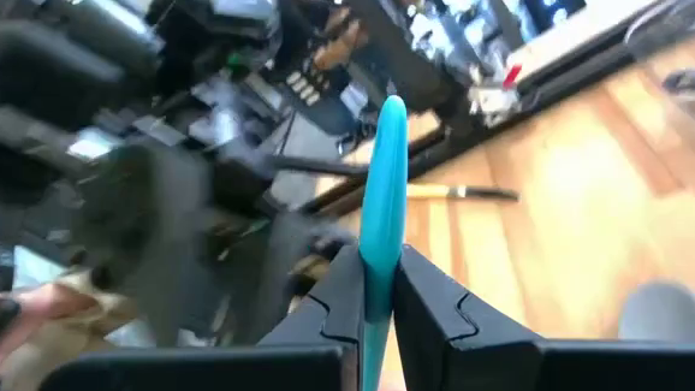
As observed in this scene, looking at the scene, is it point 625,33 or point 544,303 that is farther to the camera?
point 625,33

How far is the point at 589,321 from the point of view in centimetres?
34.0

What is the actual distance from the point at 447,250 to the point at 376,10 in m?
0.30

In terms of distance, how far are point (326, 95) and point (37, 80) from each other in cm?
172.2

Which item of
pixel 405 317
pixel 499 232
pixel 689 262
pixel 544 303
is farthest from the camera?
pixel 499 232

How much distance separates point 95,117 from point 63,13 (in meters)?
0.08

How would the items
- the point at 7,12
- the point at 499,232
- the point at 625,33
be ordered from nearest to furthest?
the point at 7,12 < the point at 499,232 < the point at 625,33

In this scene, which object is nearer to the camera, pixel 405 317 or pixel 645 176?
pixel 405 317

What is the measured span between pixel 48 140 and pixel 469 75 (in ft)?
1.61

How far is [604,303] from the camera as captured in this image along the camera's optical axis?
1.119 ft

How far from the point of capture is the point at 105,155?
14.4 centimetres

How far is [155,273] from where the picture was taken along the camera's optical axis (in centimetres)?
13.9

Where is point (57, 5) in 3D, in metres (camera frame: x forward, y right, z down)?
(0.181, -0.135, -0.088)

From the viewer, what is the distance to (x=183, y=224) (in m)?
0.14

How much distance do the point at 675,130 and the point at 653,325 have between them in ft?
0.72

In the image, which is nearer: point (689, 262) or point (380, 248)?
point (380, 248)

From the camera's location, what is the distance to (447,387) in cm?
6.0

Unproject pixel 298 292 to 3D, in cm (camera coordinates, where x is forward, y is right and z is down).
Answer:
(16.2, -2.0, 4.0)

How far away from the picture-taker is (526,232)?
0.44 metres

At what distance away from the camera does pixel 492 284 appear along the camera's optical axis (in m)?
0.43

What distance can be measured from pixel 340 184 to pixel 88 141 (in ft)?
2.05

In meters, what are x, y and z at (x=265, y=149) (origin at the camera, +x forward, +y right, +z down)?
(0.204, -0.043, -0.024)

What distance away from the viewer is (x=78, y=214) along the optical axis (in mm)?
149
